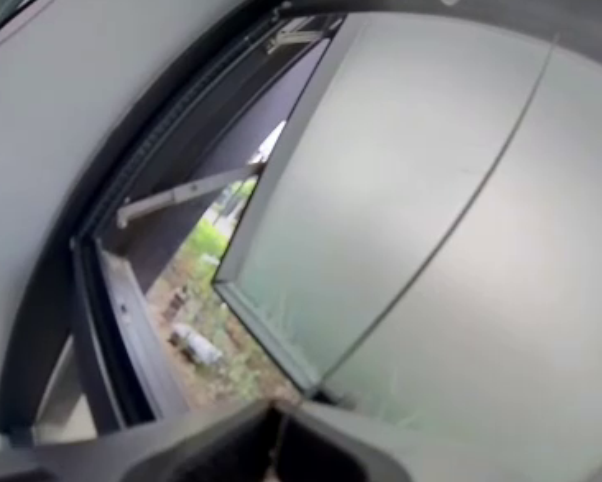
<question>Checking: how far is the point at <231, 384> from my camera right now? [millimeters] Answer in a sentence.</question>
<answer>From where the picture was taken, the point at <231, 384> is about 1581 millimeters away.</answer>
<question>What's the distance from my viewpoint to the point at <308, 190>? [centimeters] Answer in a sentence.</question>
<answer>Relative to the camera, the point at <308, 190> sits at a depth of 50 centimeters.</answer>
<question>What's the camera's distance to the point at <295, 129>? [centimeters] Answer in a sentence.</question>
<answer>The depth of the point at <295, 129> is 50 centimeters.</answer>
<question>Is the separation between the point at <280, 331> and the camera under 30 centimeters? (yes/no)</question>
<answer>no</answer>
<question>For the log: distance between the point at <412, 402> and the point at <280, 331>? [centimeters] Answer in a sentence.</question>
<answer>The distance of the point at <412, 402> from the point at <280, 331> is about 28 centimeters.</answer>
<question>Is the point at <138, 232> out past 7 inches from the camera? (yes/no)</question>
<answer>yes</answer>
